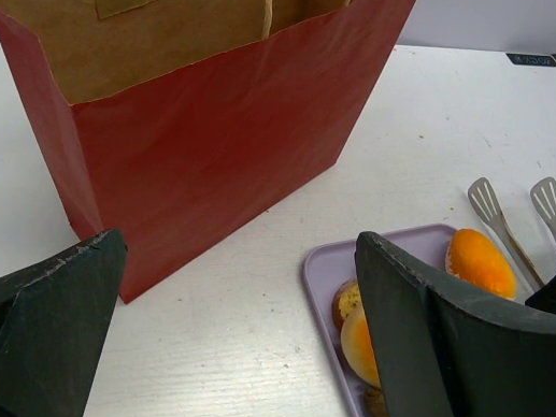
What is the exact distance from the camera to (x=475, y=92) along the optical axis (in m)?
0.724

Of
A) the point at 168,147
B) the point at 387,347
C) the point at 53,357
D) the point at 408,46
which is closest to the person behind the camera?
the point at 53,357

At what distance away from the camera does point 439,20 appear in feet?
2.409

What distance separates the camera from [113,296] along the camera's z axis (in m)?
0.137

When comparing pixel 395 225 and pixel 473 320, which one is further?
pixel 395 225

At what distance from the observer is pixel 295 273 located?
466 millimetres

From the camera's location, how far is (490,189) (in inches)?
23.74

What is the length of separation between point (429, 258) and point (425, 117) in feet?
0.825

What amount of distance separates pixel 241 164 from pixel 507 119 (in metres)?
0.543

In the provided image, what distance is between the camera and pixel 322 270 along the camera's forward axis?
47.4 cm

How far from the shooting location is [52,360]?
9.6 cm

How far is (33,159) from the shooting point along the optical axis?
0.468 meters

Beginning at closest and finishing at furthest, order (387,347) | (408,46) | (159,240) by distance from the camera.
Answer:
(387,347) → (159,240) → (408,46)

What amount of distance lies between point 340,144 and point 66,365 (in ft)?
1.453

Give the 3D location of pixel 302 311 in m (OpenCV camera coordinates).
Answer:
(0.025, 0.107, 0.446)

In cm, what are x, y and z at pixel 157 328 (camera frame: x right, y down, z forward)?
(-11.6, 11.5, 40.3)

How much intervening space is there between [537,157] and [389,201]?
0.287m

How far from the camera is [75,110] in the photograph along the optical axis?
0.192 meters

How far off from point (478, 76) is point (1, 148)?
2.460 feet

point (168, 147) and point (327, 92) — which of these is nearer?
point (168, 147)

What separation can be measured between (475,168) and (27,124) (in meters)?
0.606

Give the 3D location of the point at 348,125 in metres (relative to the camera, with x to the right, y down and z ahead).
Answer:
(0.080, -0.095, 0.482)

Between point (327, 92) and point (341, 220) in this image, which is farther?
point (341, 220)
